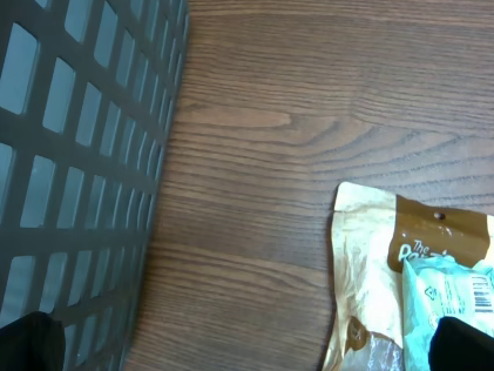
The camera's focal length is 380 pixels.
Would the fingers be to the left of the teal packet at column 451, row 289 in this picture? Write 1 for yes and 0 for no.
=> 1
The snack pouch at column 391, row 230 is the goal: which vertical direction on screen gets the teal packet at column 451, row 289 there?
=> up
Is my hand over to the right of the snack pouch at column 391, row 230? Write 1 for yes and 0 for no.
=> 0
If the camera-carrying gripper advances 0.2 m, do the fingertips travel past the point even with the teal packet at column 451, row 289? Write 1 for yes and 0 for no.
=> 1
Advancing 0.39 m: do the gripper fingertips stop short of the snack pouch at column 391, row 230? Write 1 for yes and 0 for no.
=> 0
